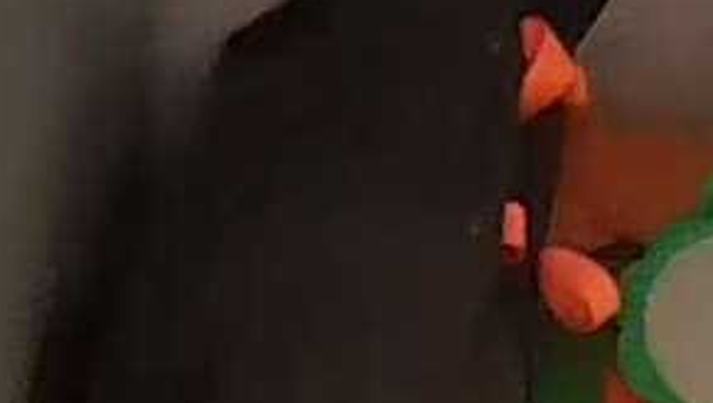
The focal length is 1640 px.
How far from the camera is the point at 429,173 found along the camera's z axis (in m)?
0.872

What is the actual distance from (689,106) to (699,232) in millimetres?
197

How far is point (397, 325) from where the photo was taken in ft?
2.725

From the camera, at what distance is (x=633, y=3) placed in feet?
3.256

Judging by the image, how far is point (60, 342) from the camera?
91.9 cm

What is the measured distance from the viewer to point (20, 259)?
1082mm

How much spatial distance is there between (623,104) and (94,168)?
34.3cm

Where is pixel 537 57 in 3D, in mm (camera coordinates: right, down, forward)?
(96, -77, 883)

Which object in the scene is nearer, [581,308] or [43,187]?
[581,308]

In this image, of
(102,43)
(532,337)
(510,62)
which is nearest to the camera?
(532,337)

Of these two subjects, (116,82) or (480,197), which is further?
(116,82)

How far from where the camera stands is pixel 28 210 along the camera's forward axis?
107.2cm

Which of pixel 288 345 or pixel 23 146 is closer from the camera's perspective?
pixel 288 345

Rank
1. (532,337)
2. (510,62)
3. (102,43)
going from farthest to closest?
(102,43), (510,62), (532,337)

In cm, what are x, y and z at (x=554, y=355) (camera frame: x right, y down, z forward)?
(9.7, 7.6, 81.4)

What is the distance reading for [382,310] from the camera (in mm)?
836

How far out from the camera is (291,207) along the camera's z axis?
0.914 m

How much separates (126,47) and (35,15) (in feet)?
0.203

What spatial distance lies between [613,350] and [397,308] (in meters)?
0.111

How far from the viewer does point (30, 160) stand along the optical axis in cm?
106.1

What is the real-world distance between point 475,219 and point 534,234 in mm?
32

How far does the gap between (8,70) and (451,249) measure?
35.9 centimetres

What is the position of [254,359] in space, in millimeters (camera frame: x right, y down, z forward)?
(-55, 86, 882)
